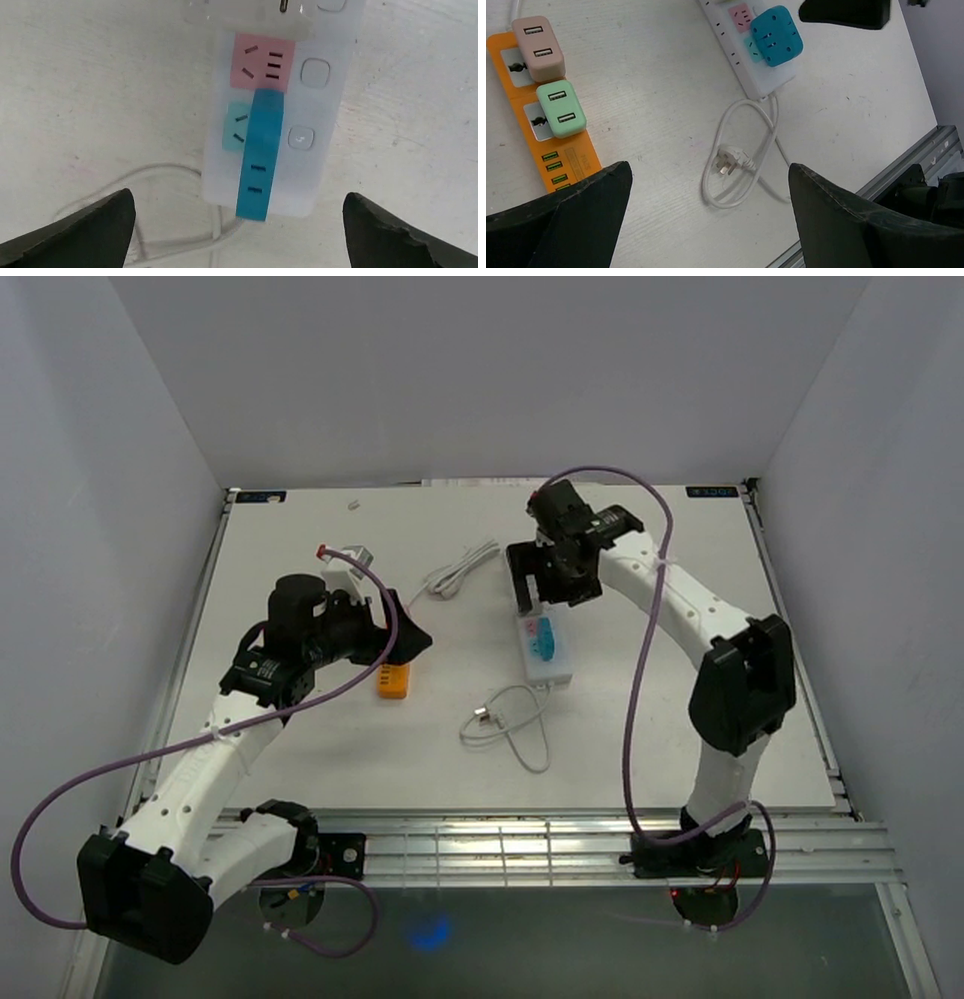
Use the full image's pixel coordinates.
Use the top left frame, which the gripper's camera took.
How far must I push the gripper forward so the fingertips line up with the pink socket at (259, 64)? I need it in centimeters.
The pink socket at (259, 64): 10.3 cm.
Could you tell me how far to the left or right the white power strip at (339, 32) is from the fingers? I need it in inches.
Looks like 2.1 in right.
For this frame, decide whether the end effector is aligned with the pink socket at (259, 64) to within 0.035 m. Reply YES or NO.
YES.
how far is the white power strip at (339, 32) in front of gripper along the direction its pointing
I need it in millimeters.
108 mm in the pointing direction.
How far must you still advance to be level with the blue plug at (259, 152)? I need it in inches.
1.6 in forward.
